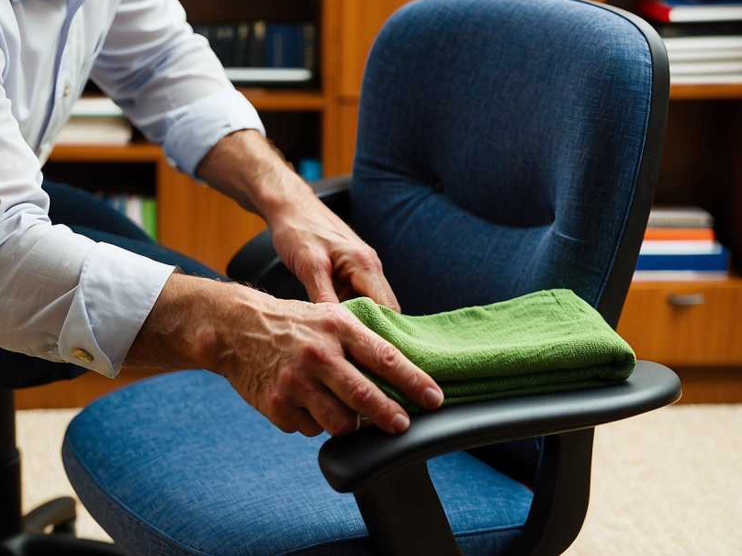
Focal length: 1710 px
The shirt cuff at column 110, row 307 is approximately 0.06 metres in width.
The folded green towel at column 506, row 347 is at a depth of 1.29 metres.
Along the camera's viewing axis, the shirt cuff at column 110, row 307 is 1.34 metres out.
